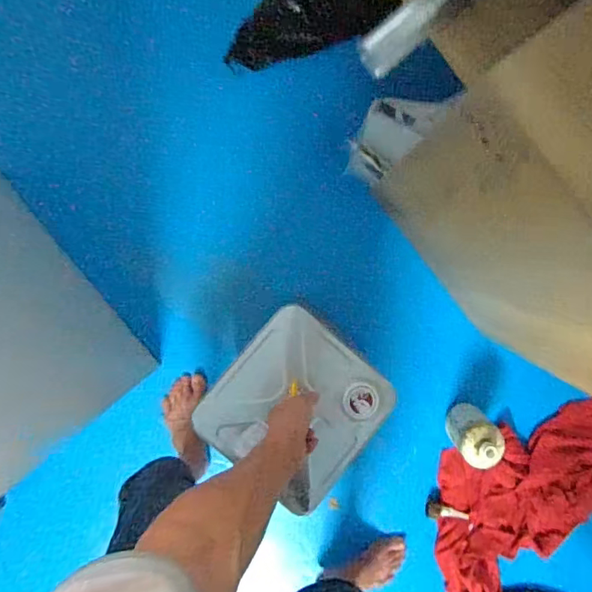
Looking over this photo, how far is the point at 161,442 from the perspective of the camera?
1.169 metres

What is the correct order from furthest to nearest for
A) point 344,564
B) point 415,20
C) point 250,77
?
point 344,564 → point 250,77 → point 415,20

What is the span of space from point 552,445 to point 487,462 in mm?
277

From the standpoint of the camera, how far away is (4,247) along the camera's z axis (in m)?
0.834

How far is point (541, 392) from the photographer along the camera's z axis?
116.1 centimetres

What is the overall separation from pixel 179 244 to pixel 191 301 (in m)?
0.141

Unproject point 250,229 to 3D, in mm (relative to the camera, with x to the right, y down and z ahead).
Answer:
(-109, -173, 1219)

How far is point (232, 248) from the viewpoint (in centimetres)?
122.0

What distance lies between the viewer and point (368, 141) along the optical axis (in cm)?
106.8

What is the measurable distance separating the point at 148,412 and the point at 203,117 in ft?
2.169

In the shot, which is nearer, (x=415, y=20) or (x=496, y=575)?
(x=415, y=20)

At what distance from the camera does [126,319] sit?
1131 millimetres

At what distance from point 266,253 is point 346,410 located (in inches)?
22.62

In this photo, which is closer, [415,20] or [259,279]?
[415,20]

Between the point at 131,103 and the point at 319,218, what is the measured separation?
1.625 feet

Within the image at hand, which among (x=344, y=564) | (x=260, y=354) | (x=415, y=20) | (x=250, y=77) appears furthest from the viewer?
(x=344, y=564)

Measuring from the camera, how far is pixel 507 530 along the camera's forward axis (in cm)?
117.7

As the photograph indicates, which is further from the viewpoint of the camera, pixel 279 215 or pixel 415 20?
pixel 279 215

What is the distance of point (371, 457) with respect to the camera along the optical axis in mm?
1249

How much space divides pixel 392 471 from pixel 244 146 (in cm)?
87.9

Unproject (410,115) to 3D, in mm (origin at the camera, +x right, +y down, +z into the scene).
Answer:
(255, -405, 1001)

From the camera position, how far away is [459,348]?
1.196 meters

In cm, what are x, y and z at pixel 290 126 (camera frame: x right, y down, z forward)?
(-1.2, -42.1, 115.6)
